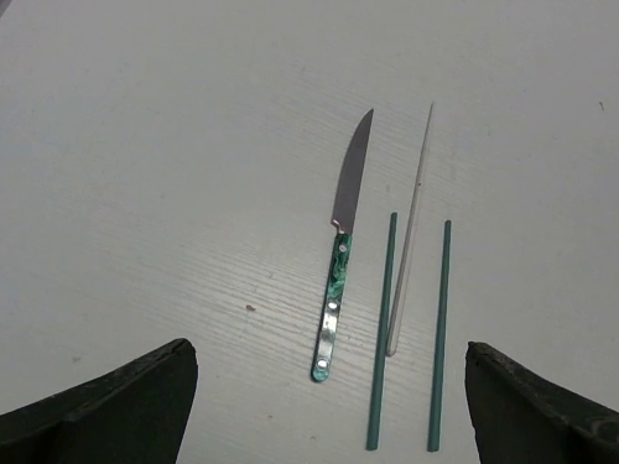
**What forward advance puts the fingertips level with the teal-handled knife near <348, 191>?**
236 millimetres

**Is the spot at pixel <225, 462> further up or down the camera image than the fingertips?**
down

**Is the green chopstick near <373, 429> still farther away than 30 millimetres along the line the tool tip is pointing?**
yes

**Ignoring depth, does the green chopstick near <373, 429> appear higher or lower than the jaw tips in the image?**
lower

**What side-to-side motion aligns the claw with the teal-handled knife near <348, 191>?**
right: 6 millimetres

